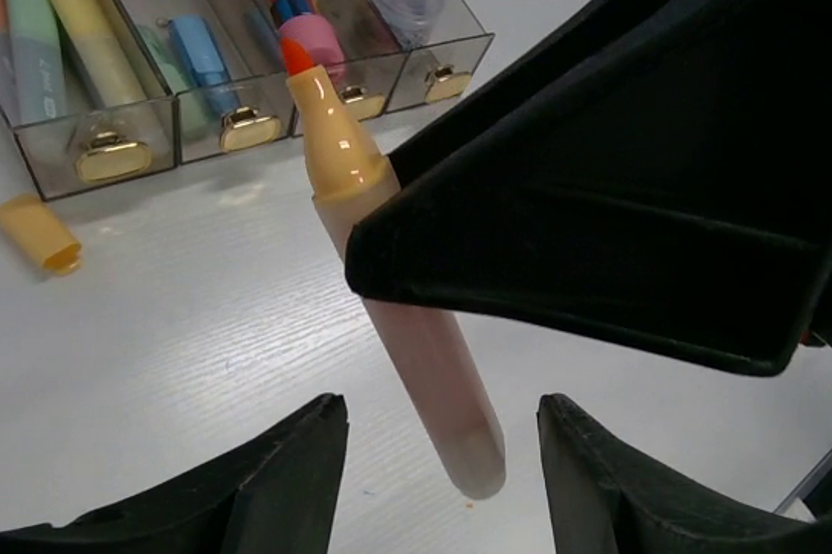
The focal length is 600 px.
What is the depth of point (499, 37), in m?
0.540
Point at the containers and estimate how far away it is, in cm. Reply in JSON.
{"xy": [116, 148], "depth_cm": 31.6}
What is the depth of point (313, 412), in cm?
12.6
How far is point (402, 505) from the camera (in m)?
0.354
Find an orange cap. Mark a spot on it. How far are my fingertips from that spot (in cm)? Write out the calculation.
Where the fingertips would meet: pixel (440, 405), depth ≈ 14.9 cm
Orange cap: pixel (40, 235), depth ≈ 31.2 cm
Ahead = object depth − fingertip depth = 31.2 − 14.9 = 16.3 cm
Right of the fingertips ≈ -21.8 cm
Down from the fingertips ≈ -7.1 cm
Total distance = √(ahead² + right² + down²) = √(16.3² + (-21.8)² + (-7.1)²) = 28.1 cm
